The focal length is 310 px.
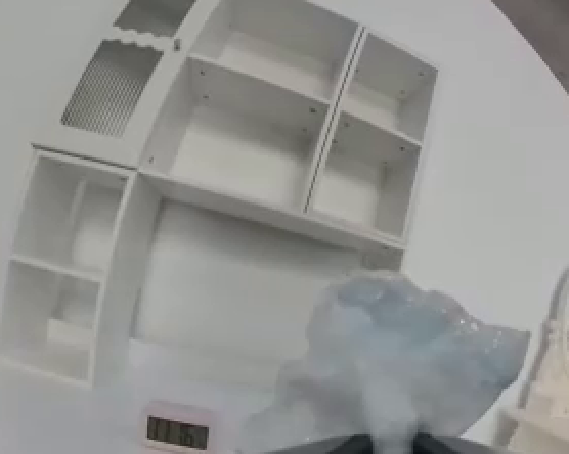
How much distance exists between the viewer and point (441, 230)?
3.480 feet

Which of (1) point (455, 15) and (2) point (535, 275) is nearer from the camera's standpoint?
(2) point (535, 275)

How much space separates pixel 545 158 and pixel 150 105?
1.635m

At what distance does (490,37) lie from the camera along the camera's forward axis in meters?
1.281

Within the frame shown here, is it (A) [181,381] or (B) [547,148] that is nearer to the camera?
(A) [181,381]

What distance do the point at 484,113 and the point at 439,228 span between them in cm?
62.1

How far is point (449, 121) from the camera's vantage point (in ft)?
3.767

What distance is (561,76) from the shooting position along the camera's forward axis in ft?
13.523

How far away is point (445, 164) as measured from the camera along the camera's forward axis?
1109 mm

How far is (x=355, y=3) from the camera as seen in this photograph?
3.981 ft

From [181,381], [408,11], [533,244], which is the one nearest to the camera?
[181,381]

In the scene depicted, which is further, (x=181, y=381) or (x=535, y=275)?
(x=535, y=275)

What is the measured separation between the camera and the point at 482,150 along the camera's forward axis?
1144mm

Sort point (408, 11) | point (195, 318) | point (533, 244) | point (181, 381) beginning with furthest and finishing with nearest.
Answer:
1. point (408, 11)
2. point (533, 244)
3. point (195, 318)
4. point (181, 381)

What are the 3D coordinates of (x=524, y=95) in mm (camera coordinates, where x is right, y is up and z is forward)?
(1151, 749, 1241)

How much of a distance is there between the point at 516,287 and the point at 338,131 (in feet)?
3.249

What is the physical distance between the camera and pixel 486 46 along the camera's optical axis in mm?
1264

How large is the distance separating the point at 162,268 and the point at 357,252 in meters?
0.636

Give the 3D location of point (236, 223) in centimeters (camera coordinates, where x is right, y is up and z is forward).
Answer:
(-15.5, 1.1, 103.9)

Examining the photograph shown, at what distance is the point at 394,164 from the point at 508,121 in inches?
29.13

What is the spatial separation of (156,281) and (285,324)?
16.89 inches

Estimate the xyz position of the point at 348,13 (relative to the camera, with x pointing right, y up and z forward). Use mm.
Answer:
(210, 905, 1199)

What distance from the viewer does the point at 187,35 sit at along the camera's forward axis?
796 mm
